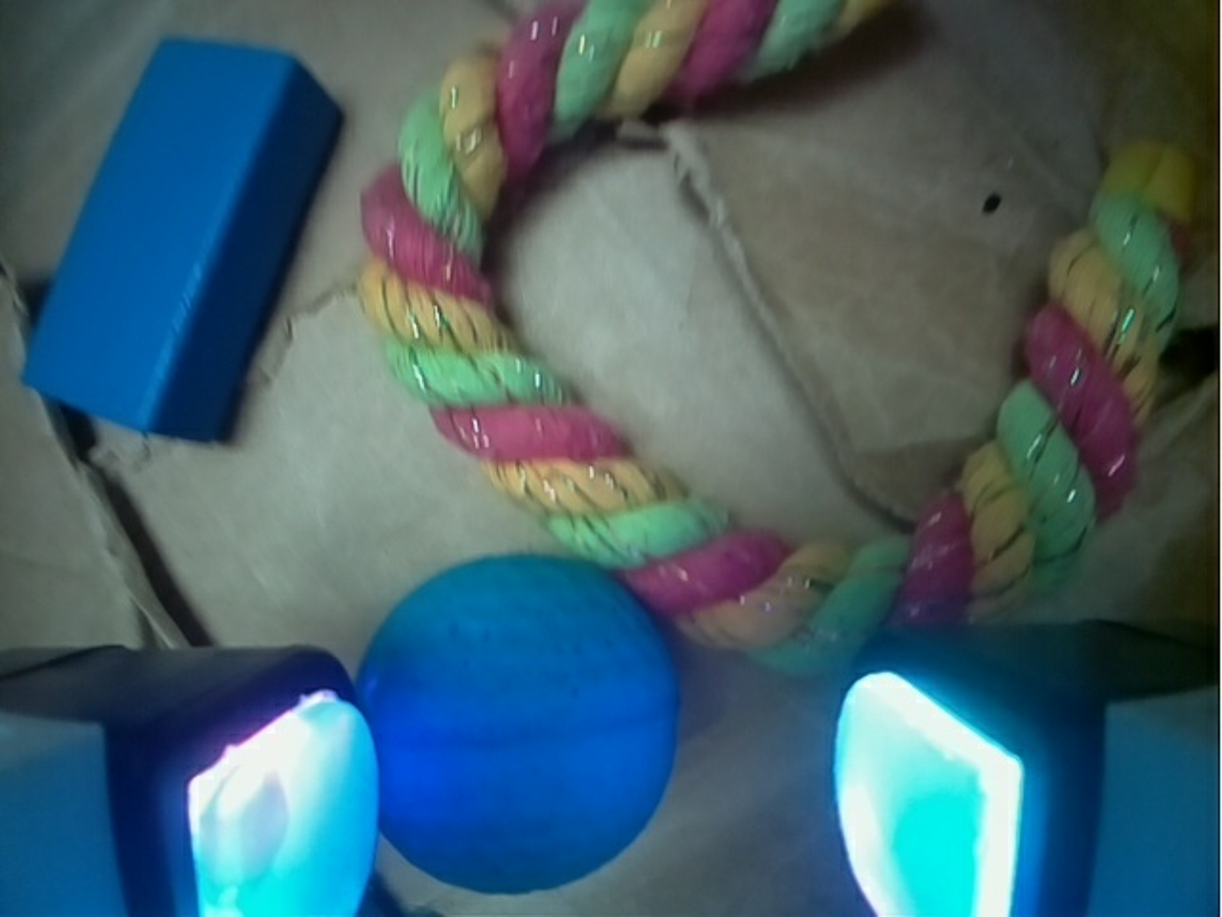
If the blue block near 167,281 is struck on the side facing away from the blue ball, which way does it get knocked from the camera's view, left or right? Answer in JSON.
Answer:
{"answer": "right"}
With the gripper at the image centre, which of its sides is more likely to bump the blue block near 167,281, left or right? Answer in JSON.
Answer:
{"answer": "left"}
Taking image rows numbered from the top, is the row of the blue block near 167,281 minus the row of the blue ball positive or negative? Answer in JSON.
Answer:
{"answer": "negative"}
